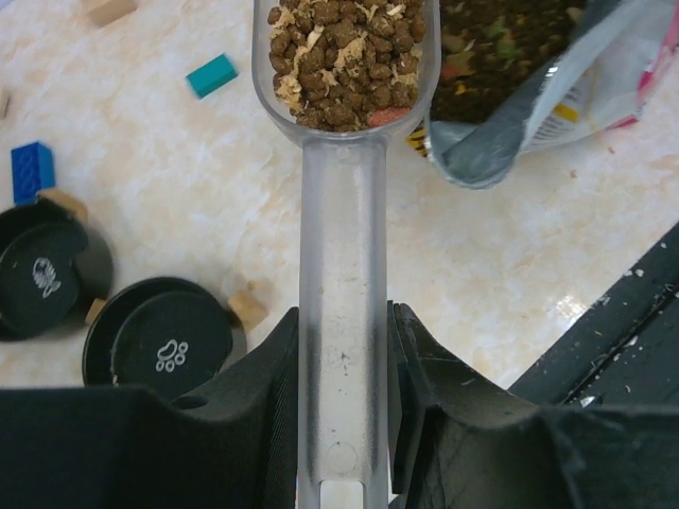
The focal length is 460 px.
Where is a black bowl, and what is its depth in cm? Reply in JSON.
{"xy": [33, 276], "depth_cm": 42.8}
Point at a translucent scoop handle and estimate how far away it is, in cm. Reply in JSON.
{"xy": [342, 450], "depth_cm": 11.9}
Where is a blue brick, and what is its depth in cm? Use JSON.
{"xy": [33, 156], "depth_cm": 46.9}
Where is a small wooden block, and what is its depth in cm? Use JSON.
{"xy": [248, 308], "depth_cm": 38.3}
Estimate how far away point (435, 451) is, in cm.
6.3
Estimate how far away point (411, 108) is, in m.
0.140
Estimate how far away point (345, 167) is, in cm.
13.1
